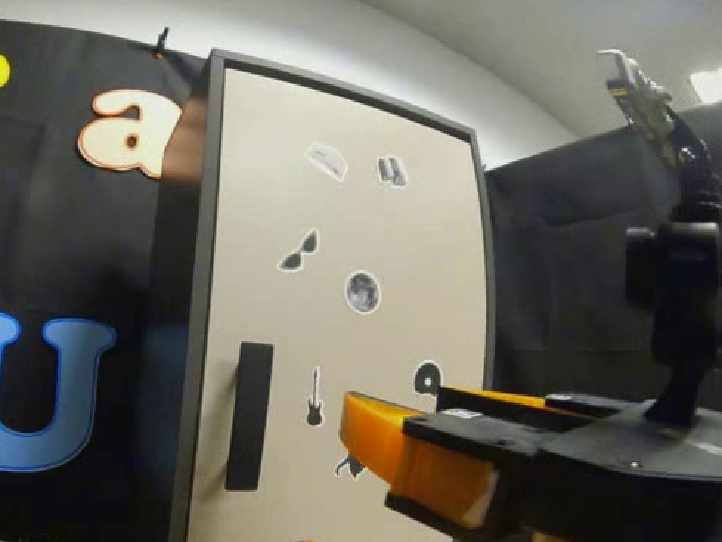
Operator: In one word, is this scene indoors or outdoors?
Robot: Indoors
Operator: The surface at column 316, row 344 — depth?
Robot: 44.9 centimeters.
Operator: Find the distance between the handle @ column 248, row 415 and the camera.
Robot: 36.7 centimeters.
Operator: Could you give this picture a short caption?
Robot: A gripper with orange fingers reaches in front of a pale cabinet door decorated with stickers.
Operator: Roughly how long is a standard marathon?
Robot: About 42 kilometres
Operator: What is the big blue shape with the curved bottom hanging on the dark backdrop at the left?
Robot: The letter U
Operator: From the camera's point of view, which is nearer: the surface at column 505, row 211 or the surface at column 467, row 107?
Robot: The surface at column 505, row 211.
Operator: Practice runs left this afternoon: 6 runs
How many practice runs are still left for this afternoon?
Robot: 6 runs
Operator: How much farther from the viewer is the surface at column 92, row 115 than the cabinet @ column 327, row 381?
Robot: 34.1 centimeters.
